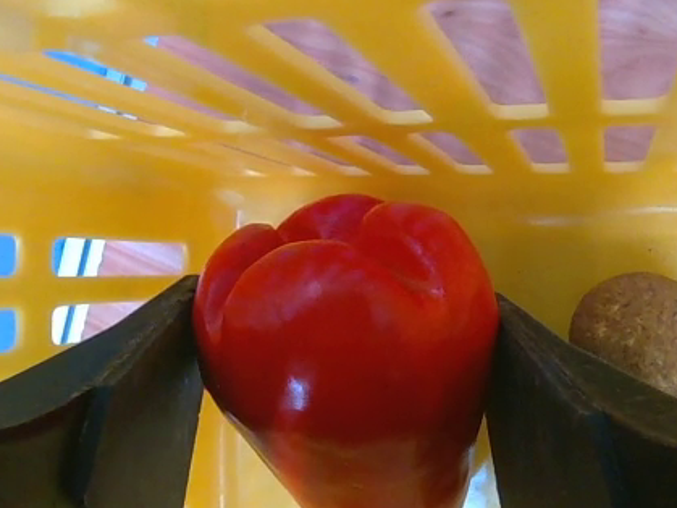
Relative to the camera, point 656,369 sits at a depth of 12.4 centimeters.
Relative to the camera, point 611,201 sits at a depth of 13.7 centimeters.
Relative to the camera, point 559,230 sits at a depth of 14.4 centimeters.
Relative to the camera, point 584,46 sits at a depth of 6.0 centimeters.
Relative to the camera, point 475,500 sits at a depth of 15.7 centimeters.
